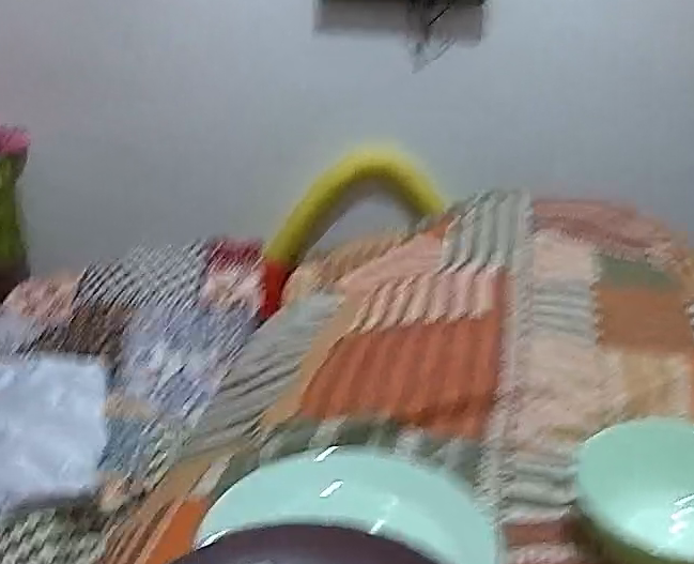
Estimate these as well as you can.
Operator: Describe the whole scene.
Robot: A plate and a bowl, both mint green, sit at the front of a surface covered with a multicoloured cloth. Behind them is a curved yellow tube with a red end, and a pale square item lies at the left. A plain, light wall fills the background, with part of a dark object and some thin wires at the top.
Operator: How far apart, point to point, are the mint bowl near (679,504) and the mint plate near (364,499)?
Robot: 22.1 centimeters
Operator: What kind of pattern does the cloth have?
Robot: It has a patchwork pattern, with many of the patches striped.
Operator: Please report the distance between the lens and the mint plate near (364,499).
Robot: 42.7 centimeters
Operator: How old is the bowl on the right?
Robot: Can't tell from the photo.
